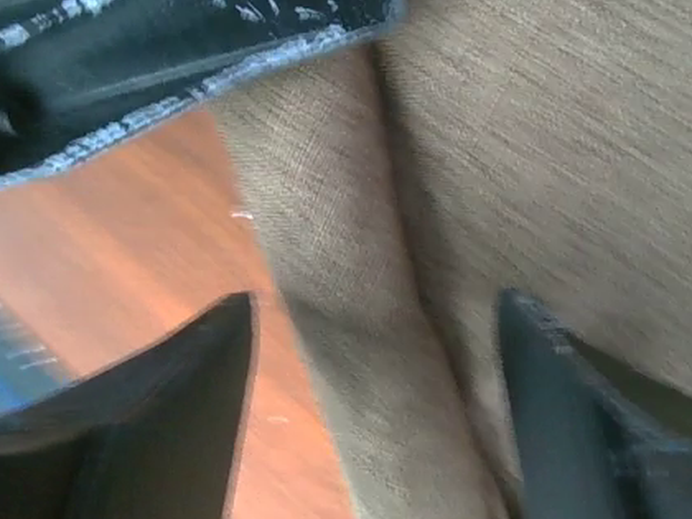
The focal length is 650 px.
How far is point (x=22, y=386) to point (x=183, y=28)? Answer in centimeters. 25.6 cm
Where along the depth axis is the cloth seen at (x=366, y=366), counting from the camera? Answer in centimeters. 15.8 cm
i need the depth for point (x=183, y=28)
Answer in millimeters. 109 mm
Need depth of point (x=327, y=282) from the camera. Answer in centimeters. 15.0 cm
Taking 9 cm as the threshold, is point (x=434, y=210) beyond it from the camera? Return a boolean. true
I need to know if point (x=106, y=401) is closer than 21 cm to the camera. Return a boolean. true
